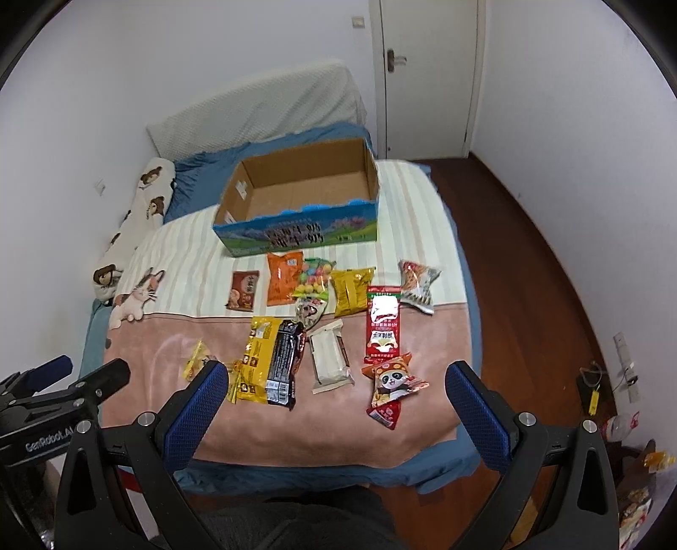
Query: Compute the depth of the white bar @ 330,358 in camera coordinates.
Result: 41.4 cm.
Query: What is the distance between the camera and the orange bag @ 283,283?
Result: 50.8 cm.
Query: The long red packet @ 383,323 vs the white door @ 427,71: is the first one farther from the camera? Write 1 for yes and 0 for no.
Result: 0
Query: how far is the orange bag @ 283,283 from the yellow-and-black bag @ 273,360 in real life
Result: 15.4 cm.
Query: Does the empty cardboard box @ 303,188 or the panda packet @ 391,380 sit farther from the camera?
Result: The empty cardboard box.
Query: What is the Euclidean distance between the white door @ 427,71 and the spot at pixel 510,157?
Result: 89.0 cm.
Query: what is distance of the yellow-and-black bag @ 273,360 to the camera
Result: 42.8 cm.
